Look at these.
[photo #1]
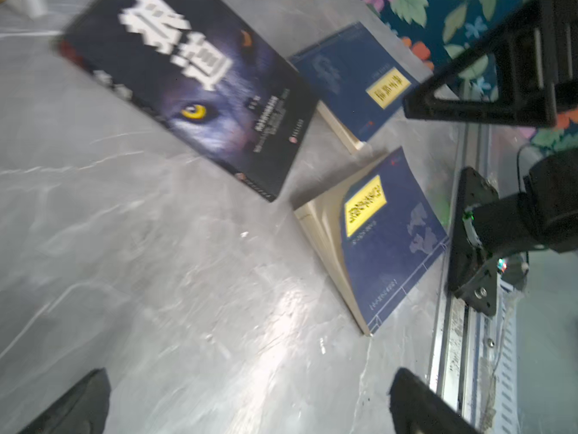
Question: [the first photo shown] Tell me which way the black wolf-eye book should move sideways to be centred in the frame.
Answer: Right.

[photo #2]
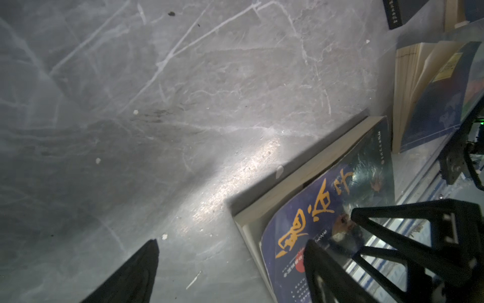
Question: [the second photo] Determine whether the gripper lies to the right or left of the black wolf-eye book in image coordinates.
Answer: Left.

